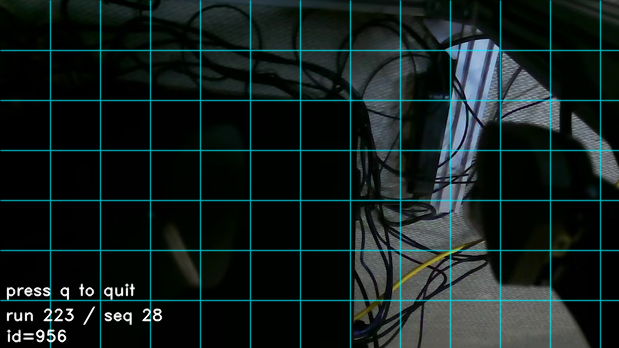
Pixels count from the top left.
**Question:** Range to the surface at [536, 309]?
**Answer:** 0.828 meters.

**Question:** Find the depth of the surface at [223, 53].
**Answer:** 0.635 meters.

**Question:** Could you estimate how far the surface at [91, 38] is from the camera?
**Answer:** 0.652 meters.

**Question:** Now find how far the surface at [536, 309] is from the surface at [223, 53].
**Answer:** 0.868 meters.

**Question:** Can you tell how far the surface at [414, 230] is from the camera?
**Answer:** 0.755 meters.

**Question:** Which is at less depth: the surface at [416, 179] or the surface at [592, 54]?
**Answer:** The surface at [592, 54].

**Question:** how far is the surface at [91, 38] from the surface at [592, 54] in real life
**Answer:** 0.689 meters.

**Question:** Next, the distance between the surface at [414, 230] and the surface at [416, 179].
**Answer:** 0.162 meters.

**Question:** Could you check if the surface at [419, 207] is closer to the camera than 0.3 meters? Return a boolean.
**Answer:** False

